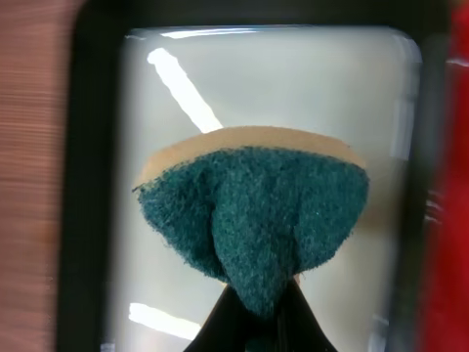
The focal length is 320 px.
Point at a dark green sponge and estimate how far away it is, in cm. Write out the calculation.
Position in the image: (254, 208)
Endpoints: (191, 265), (304, 152)
Span in the image = sqrt((304 - 191)^2 + (265 - 152)^2) = 160 px
True span ≈ 4.1 cm
Distance from the camera = focal length * true span / span in the image = 320 * 4.1 / 160 = 8.2 cm
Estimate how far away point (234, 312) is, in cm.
7.0
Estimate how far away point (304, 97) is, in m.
0.175
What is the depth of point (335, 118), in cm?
17.1
